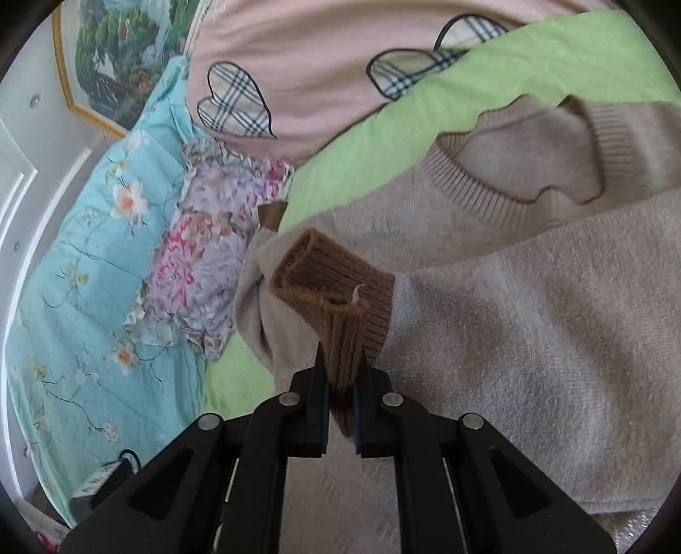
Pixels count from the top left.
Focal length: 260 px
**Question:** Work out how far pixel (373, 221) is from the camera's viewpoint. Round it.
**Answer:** 0.21 m

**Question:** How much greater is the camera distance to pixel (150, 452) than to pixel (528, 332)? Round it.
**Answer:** 0.25 m

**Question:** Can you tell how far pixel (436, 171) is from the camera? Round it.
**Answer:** 0.18 m

